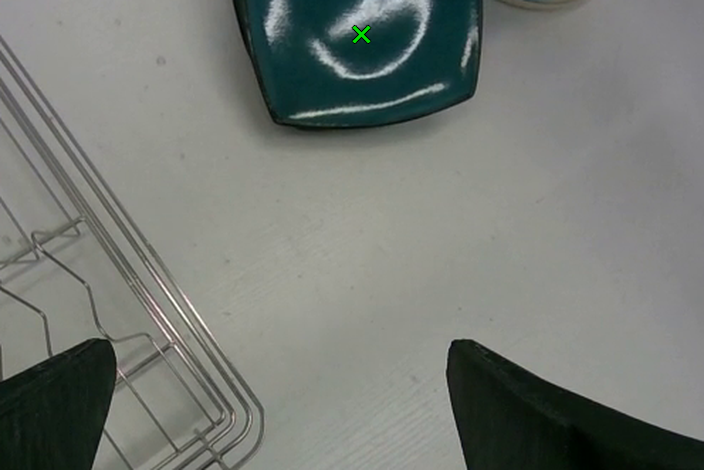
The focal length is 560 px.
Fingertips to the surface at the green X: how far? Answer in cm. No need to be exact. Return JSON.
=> {"estimate_cm": 37}
